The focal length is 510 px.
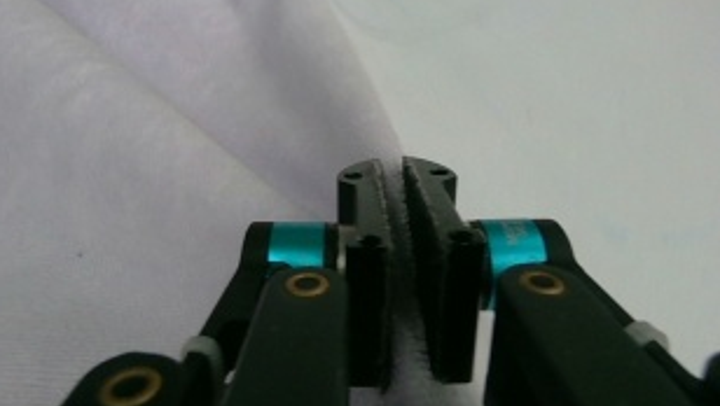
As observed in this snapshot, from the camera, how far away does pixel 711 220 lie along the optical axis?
0.211 meters

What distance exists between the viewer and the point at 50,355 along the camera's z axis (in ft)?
0.488

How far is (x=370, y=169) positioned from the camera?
119 millimetres

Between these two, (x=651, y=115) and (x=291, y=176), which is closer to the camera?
(x=291, y=176)

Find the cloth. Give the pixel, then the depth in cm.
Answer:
[19,138], 17.8 cm

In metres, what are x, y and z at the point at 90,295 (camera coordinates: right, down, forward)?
(-0.087, 0.030, 0.161)

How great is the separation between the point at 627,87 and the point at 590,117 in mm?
29

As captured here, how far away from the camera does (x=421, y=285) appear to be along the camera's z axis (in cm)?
9.3

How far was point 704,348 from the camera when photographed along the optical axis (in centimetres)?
18.7

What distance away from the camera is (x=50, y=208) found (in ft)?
0.563

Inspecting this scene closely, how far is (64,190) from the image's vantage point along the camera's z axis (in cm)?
17.3

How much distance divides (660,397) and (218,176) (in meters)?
0.143

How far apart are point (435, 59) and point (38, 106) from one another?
0.164m

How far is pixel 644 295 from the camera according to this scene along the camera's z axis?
19.3cm

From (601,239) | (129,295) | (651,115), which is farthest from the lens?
(651,115)

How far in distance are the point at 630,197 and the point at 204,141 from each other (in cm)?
16.9

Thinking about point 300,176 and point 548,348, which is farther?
point 300,176

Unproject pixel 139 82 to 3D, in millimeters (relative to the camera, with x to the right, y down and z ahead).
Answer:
(-82, -45, 183)
